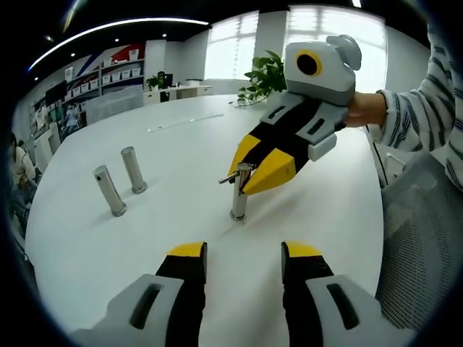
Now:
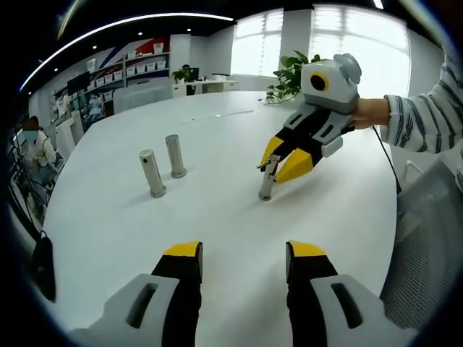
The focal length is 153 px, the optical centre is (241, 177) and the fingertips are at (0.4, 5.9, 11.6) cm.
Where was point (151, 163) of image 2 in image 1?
[106, 180]
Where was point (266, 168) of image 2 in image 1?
[235, 180]
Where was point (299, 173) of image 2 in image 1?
[277, 183]
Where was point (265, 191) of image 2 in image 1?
[238, 209]
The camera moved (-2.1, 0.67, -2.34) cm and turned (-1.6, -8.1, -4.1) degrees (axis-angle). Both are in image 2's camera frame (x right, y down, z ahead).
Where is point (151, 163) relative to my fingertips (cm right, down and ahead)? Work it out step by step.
Same point in image 1: (106, 180)
Lens distortion: too large to triangulate
Estimated depth ≈ 16.4 cm
Right of the camera ≈ -11.1 cm
Down from the camera ≈ -1.7 cm
Offset = (right, down, depth) − fingertips = (-11.1, -1.7, 16.4) − (0.4, 5.9, 11.6) = (-11.5, -7.6, 4.8) cm
Would the fingertips close on that exact spot? no
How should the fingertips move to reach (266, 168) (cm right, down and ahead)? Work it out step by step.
Same point in image 1: (235, 180)
Lens distortion: small
With the camera's turn undone = (235, 180) rotated by (1.6, 8.1, 4.1) degrees = (257, 176)
Disparity in x = 257 − 266 = -9 px, too small to triangulate
Estimated depth ≈ 17.7 cm
Right of the camera = (x − centre x) × depth / focal length = (266 − 241) × 17.7 / 153 = 2.9 cm
Down from the camera = (y − centre y) × depth / focal length = (168 − 177) × 17.7 / 153 = -1.0 cm
Offset = (right, down, depth) − fingertips = (2.9, -1.0, 17.7) − (0.4, 5.9, 11.6) = (2.5, -6.9, 6.1) cm
Would the fingertips close on that exact spot? no
